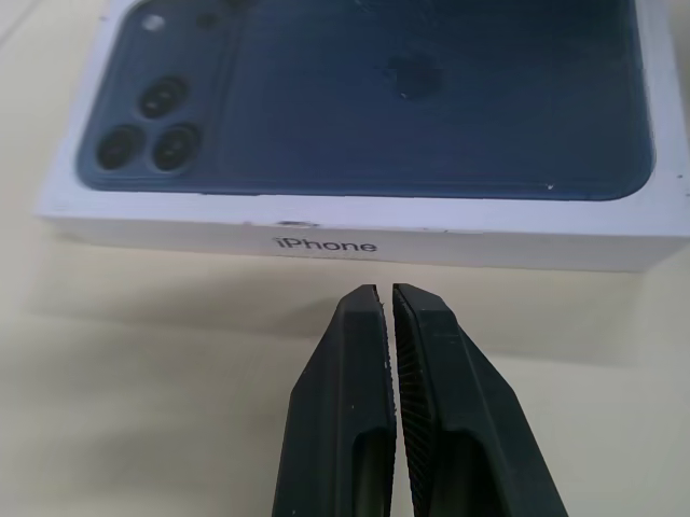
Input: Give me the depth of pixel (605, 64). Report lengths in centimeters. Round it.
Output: about 10 cm
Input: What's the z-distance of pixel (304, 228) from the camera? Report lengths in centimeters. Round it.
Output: about 11 cm
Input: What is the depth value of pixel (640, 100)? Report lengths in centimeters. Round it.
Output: about 10 cm
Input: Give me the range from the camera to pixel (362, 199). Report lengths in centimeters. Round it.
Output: about 11 cm
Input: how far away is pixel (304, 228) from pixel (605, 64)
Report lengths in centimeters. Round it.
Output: about 9 cm
